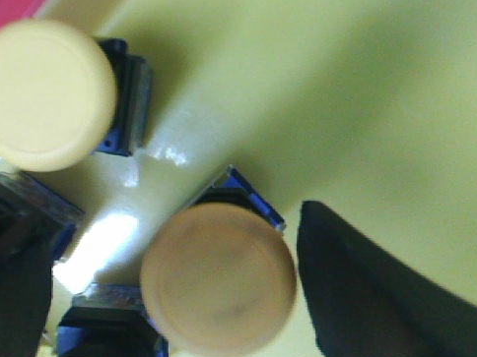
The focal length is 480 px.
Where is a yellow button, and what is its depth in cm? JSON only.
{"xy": [40, 88], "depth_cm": 12.2}
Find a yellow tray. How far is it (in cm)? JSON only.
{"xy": [307, 24], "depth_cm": 18.4}
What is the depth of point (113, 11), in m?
0.194
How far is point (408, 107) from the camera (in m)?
0.179
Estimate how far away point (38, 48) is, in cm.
12.3
